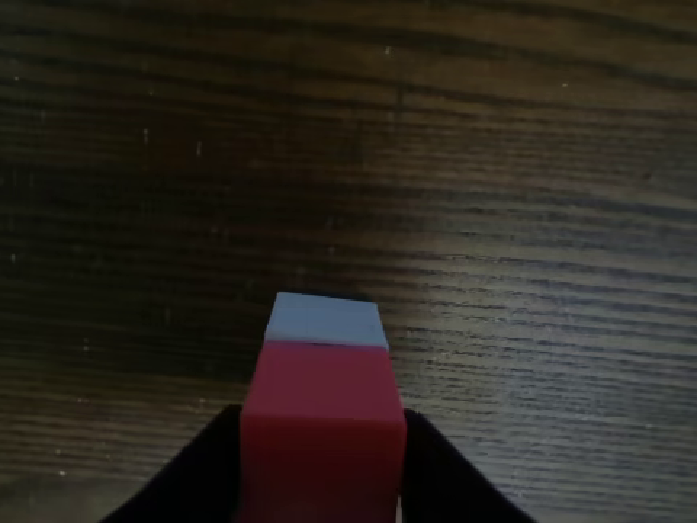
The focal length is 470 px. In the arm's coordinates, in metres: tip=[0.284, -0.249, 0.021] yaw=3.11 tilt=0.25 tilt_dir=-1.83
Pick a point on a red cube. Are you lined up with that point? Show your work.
Red cube: pixel (324, 445)
Spot straight below the gripper: (316, 436)
Gap right in the image ≈ 0.002 m
Gap up in the image ≈ 0.012 m
Image right, in the arm's axes = (cos(yaw), sin(yaw)) = (cos(3.11), sin(3.11)) = (-1.000, 0.032)
Image up, in the arm's axes = (-sin(yaw), cos(yaw)) = (-0.032, -1.000)
Move = gap right * image right + gap up * image up = 0.002 * (-1.000, 0.032) + 0.012 * (-0.032, -1.000) = (-0.002, -0.012) m
Goal = tip + move = (0.284, -0.249) + (-0.002, -0.012) = (0.282, -0.261) m
Length of the move = sqrt((-0.002)^2 + (-0.012)^2) = 0.012 m
Lined up (within 0.02 m)? 0.012 < 0.02, so yes
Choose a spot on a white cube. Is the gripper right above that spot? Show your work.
White cube: pixel (325, 320)
Spot straight below the gripper: (316, 436)
Gap right in the image ≈ 0.002 m
Gap up in the image ≈ 0.020 m
Image right, in the arm's axes = (cos(yaw), sin(yaw)) = (cos(3.11), sin(3.11)) = (-1.000, 0.032)
Image up, in the arm's axes = (-sin(yaw), cos(yaw)) = (-0.032, -1.000)
Move = gap right * image right + gap up * image up = 0.002 * (-1.000, 0.032) + 0.020 * (-0.032, -1.000) = (-0.003, -0.020) m
Goal = tip + move = (0.284, -0.249) + (-0.003, -0.020) = (0.281, -0.269) m
Length of the move = sqrt((-0.003)^2 + (-0.020)^2) = 0.02022 m
Lined up (within 0.02 m)? 0.02022 >= 0.02, so no
